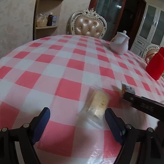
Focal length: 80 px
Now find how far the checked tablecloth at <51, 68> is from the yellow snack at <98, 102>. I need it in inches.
6.8 inches.
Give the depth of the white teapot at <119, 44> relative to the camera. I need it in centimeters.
46.1 centimeters.
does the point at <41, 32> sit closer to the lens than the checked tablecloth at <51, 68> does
No.
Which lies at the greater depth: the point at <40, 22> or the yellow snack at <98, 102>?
The point at <40, 22>.
